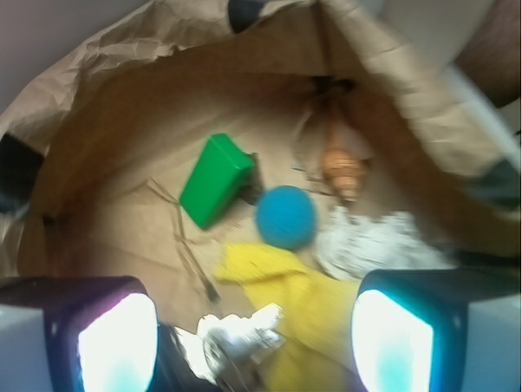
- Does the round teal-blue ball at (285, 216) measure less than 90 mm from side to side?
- Yep.
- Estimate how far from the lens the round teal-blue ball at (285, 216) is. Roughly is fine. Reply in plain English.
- The distance between the lens and the round teal-blue ball at (285, 216) is 17 cm.
